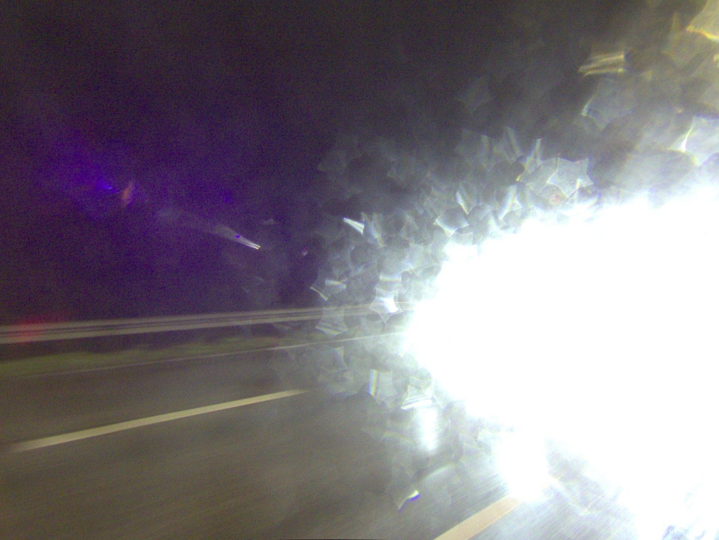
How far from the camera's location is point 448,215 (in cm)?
2373

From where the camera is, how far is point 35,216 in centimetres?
2357

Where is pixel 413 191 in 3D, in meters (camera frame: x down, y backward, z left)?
(-4.55, -27.30, -3.26)

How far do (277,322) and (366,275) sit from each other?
802 cm

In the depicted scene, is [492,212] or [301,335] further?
[492,212]

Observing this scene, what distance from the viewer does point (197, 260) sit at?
57.6ft

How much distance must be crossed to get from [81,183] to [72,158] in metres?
1.96

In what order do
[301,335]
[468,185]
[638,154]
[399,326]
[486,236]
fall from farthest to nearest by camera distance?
[638,154], [468,185], [486,236], [399,326], [301,335]

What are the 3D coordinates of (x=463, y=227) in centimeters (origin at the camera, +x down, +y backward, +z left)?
(-192, -2134, -491)

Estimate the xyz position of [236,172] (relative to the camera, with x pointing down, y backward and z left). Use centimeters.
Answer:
(-571, -2679, 751)

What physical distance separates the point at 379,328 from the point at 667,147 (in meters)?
44.7

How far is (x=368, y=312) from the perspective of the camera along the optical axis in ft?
40.5

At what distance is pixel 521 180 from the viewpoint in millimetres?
25393

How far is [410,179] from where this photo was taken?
89.7ft

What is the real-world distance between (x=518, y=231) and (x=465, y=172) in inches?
173

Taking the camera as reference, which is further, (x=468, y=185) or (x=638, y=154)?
(x=638, y=154)

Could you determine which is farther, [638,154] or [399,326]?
[638,154]

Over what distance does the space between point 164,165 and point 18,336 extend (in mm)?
22675

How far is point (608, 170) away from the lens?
1768 inches

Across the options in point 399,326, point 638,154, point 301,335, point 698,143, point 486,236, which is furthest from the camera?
point 638,154

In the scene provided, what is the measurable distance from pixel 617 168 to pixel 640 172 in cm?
200

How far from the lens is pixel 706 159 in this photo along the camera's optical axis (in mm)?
43765

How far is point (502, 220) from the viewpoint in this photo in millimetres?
26196
